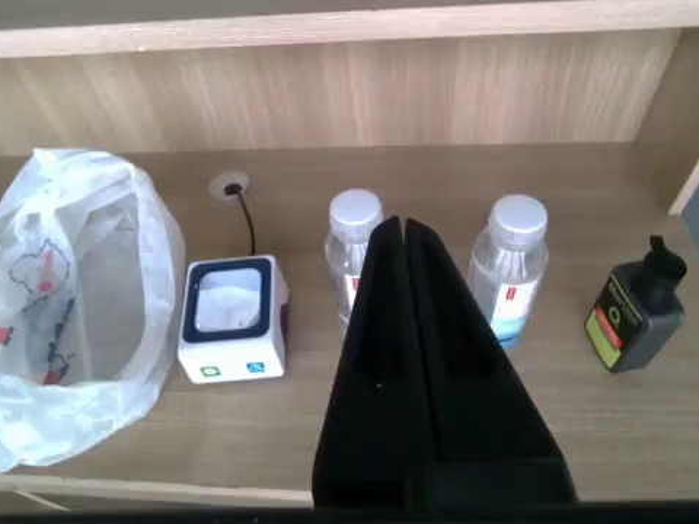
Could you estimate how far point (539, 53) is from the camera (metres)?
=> 0.591 metres
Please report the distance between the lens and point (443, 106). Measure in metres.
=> 0.659 metres
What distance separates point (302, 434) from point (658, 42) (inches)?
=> 24.5 inches
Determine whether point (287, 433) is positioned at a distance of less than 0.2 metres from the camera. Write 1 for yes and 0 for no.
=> 0
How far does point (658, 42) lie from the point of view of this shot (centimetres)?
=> 57.3 centimetres
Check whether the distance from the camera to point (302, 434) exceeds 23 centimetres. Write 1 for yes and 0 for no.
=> 1
